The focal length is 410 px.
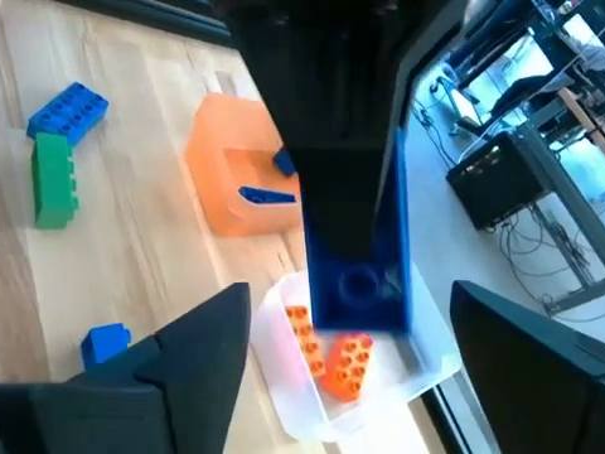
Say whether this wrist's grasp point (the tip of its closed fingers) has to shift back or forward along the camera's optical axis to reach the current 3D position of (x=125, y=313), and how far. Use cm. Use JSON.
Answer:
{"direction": "forward", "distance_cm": 19.4}

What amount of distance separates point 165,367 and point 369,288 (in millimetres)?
74

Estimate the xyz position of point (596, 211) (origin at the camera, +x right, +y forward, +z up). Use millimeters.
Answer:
(2087, 2799, 112)

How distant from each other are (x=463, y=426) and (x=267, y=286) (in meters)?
0.252

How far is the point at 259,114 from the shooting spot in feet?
1.419

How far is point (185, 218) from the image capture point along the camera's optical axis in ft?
1.231

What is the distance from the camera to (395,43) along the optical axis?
8.3 cm

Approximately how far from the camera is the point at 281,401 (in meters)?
0.322

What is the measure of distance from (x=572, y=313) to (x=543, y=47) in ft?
6.934

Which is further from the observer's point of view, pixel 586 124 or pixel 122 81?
pixel 586 124

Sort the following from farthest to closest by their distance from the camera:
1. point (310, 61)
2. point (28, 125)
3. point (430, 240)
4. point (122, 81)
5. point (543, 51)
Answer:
point (543, 51)
point (430, 240)
point (122, 81)
point (28, 125)
point (310, 61)

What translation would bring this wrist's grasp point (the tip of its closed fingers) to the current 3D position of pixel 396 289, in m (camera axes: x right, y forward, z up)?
(0.014, 0.015, 0.000)

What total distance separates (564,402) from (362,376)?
332 millimetres

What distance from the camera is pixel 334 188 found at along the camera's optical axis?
0.109m

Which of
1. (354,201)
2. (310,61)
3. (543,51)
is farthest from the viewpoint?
(543,51)

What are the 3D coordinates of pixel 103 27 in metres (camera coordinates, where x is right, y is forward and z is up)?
(-0.212, 0.441, 0.213)

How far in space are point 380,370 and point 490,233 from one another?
9.098ft

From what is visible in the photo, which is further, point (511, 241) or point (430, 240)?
point (511, 241)

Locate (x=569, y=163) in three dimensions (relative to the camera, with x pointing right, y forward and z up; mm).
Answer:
(2020, 3003, 482)

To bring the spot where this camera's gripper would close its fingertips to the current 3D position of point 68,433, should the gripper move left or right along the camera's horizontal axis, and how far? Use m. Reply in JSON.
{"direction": "left", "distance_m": 0.039}

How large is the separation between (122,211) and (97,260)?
1.98 inches

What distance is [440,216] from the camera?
256.7cm

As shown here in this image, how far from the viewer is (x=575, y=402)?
0.196ft

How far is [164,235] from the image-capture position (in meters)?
0.354

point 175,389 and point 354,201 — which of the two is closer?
point 175,389

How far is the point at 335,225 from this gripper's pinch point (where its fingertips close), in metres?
0.021

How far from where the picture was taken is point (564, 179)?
8.475 feet
